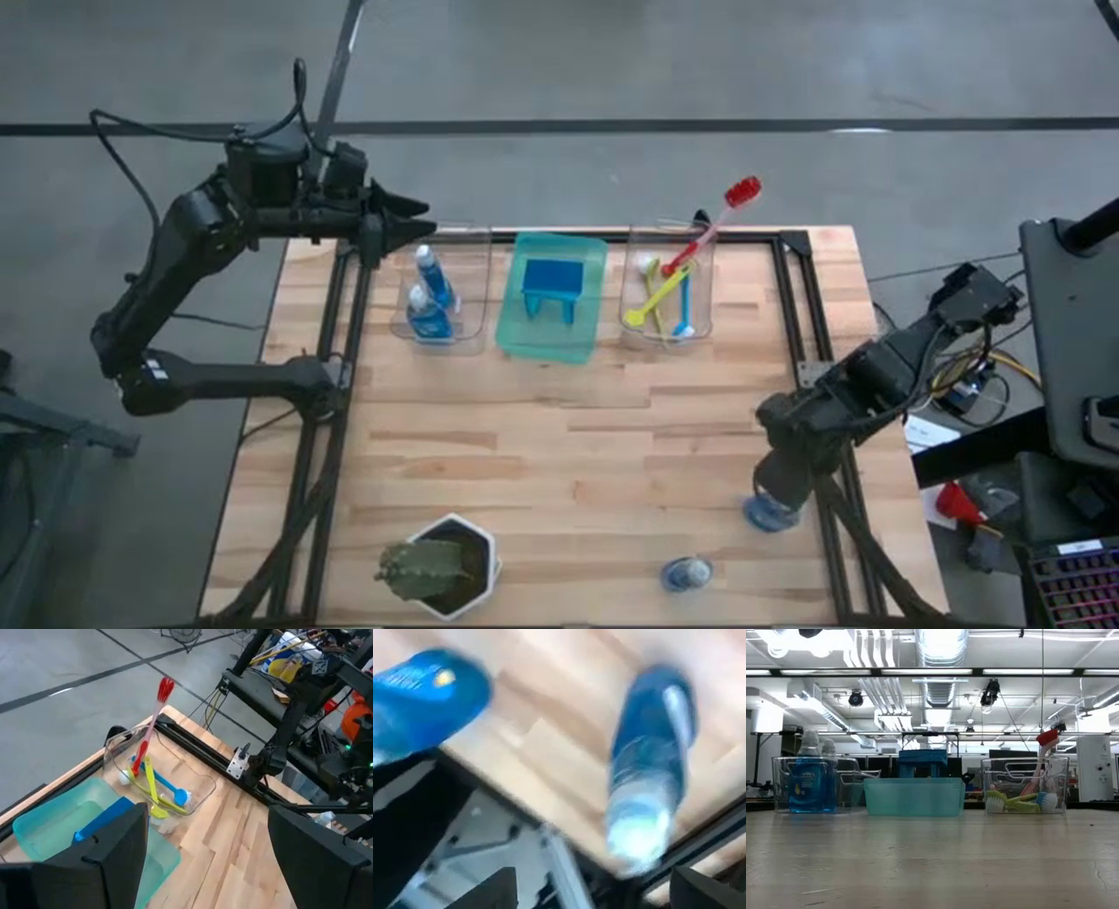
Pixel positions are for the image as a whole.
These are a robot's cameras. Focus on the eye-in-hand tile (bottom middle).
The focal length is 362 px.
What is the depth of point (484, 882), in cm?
9.3
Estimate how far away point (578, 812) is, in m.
0.358
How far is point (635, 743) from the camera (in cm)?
17.8
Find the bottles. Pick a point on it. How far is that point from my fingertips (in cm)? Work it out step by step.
Where the fingertips would meet: at (603, 885), depth ≈ 10.9 cm
Bottles: at (642, 794), depth ≈ 15.4 cm
Forward = object depth − fingertip depth = 15.4 − 10.9 = 4.5 cm
Right of the fingertips ≈ 2.1 cm
Down from the fingertips ≈ -3.1 cm
Distance = √(forward² + right² + down²) = √(4.5² + 2.1² + (-3.1)²) = 5.9 cm
